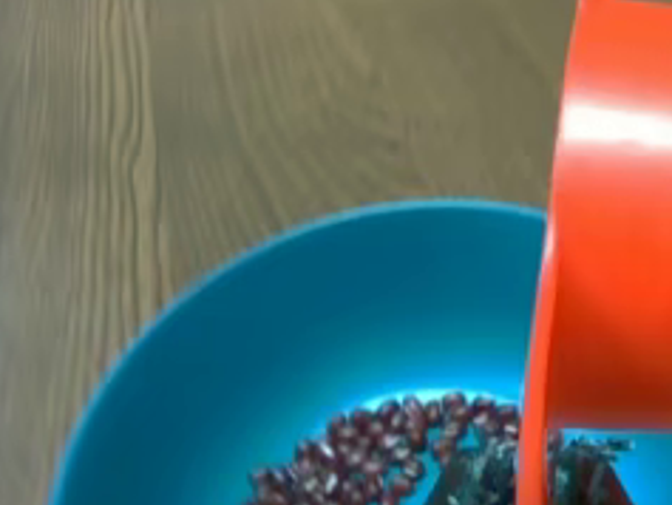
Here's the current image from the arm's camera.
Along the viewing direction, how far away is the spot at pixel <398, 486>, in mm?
288 millimetres.
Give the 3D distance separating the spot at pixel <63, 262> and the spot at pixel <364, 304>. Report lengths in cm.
19.7 centimetres.
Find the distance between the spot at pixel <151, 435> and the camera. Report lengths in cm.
27.1 centimetres.
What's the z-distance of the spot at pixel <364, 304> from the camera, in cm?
30.4 centimetres.
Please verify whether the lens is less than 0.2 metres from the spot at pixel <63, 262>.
No.
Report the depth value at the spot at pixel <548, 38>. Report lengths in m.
0.534 metres.
